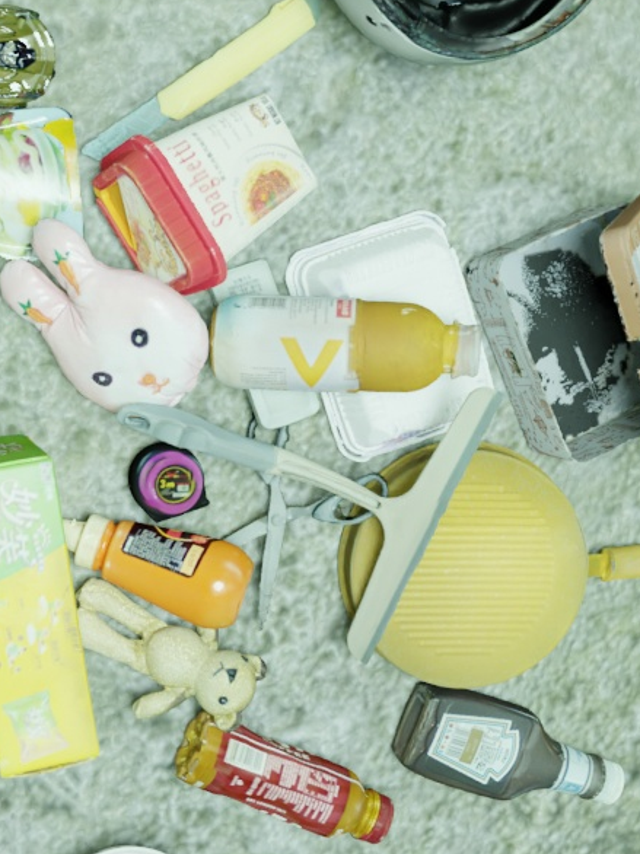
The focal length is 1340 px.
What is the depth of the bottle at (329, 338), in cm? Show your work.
Opposite edges: (211, 344), (479, 344)
True span parallel to the image plane ≈ 19.0 cm
Apparent span = 479 - 211 = 268 px
Distance from the camera = focal length × true span / apparent span = 1340 × 19.0 / 268 = 95.0 cm
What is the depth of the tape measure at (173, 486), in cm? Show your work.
Opposite edges: (153, 443), (180, 516)
True span parallel to the image plane ≈ 5.9 cm
Apparent span = √((180 - 153)² + (516 - 443)²) = 78 px
Distance from the camera = focal length × true span / apparent span = 1340 × 5.9 / 78 = 101.4 cm
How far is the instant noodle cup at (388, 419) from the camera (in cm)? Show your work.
Opposite edges: (358, 230), (425, 441)
True span parallel to the image plane ≈ 17.0 cm
Apparent span = √((425 - 358)² + (441 - 230)²) = 221 px
Distance from the camera = focal length × true span / apparent span = 1340 × 17.0 / 221 = 103.1 cm
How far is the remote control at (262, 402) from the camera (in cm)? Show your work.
Opposite edges: (234, 267), (292, 424)
True span parallel to the image plane ≈ 12.6 cm
Apparent span = √((292 - 234)² + (424 - 267)²) = 167 px
Distance from the camera = focal length × true span / apparent span = 1340 × 12.6 / 167 = 101.1 cm
